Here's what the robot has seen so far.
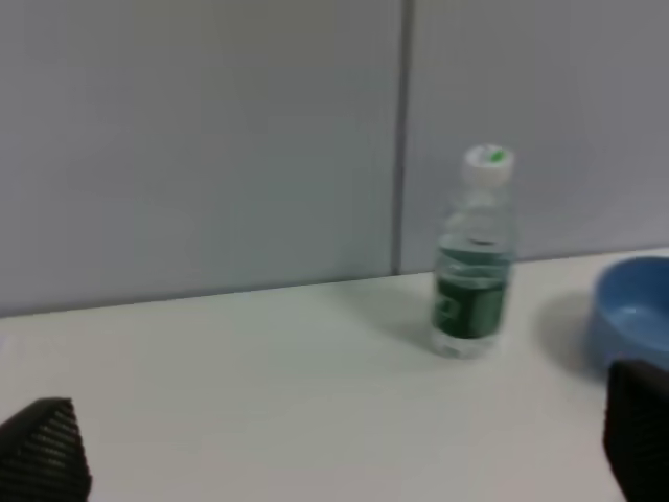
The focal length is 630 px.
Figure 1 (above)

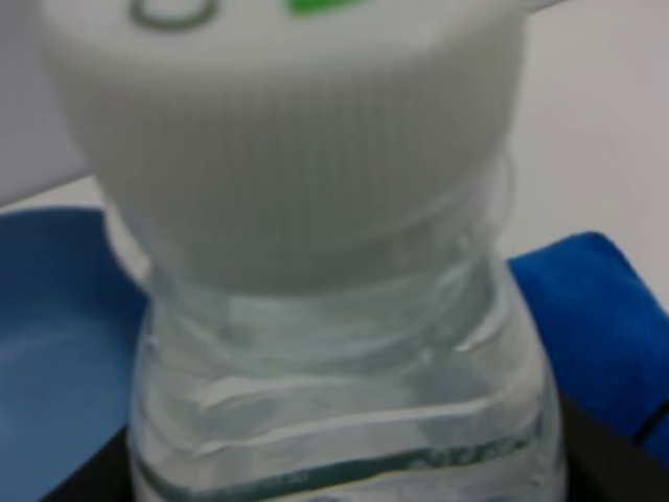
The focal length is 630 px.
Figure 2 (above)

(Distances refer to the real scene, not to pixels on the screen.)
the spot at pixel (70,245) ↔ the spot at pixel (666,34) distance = 0.470 metres.
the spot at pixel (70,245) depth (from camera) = 0.255 metres.
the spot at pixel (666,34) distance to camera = 0.500 metres.
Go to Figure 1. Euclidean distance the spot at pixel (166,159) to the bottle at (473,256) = 0.264 metres.
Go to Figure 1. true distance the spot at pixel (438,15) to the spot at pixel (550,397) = 0.303 metres.
